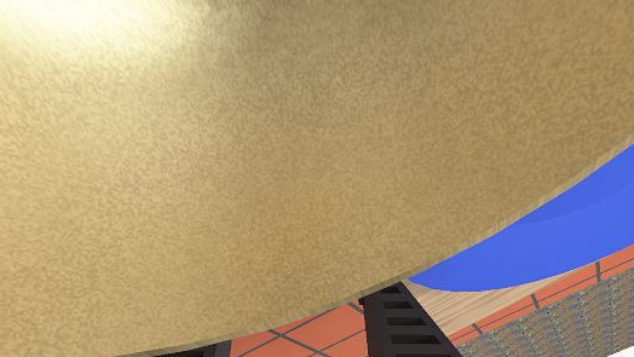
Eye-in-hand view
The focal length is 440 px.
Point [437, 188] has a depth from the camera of 9.2 centimeters.
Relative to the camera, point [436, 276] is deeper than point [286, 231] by 11.6 centimeters.
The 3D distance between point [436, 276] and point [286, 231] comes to 13.7 centimeters.
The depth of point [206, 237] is 9.7 centimeters.
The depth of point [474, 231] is 8.7 centimeters.
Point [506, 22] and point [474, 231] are 4.1 centimeters apart.
